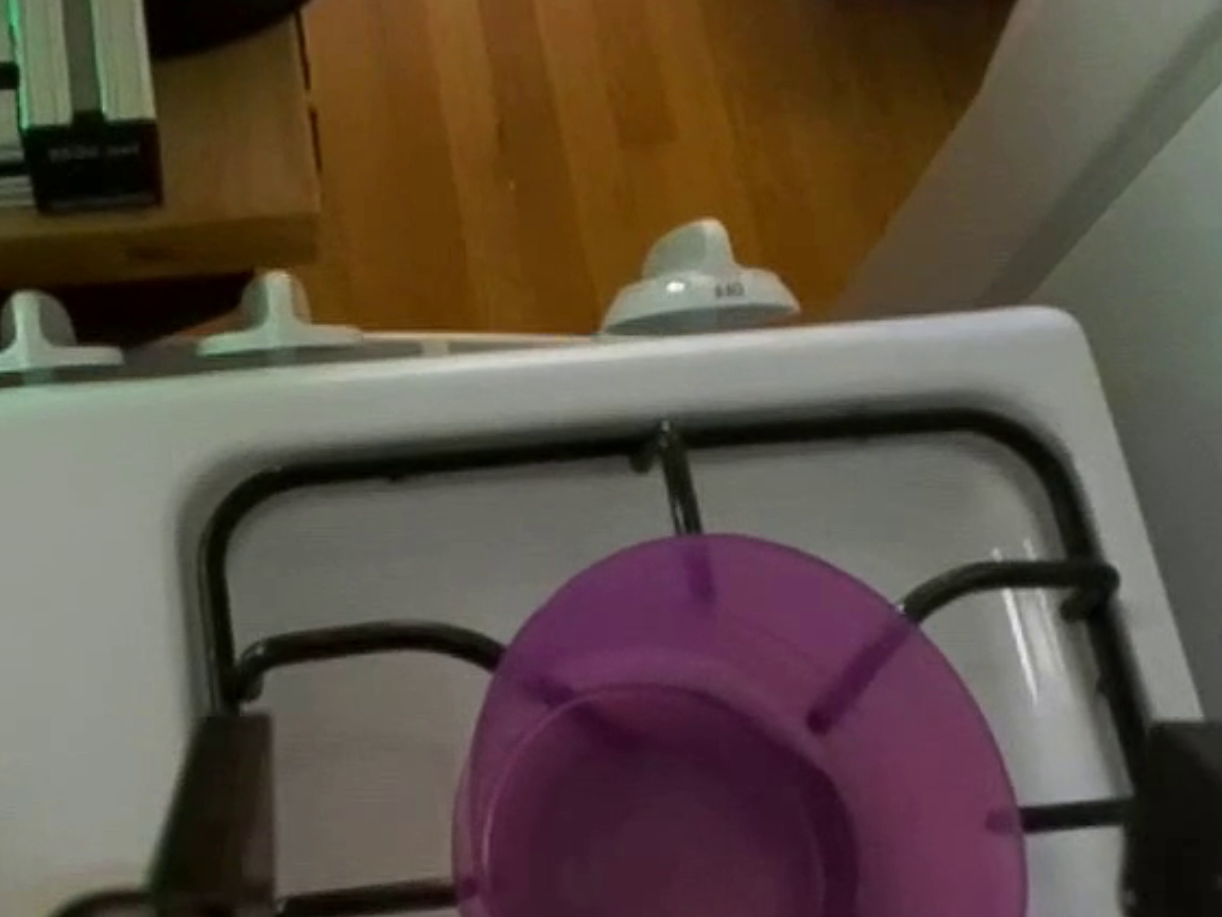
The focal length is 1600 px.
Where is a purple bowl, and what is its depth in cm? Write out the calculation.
Pixel: (706, 854)
Opposite edges: (454, 822), (1022, 834)
Size in pixels = √((1022 - 454)² + (834 - 822)²) = 568 px
Physical size ≈ 12.0 cm
Distance from the camera = focal length × physical size / size in pixels = 1600 × 12.0 / 568 = 33.8 cm
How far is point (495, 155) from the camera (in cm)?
155.8
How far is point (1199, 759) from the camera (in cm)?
14.6
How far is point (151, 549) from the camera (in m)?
0.391
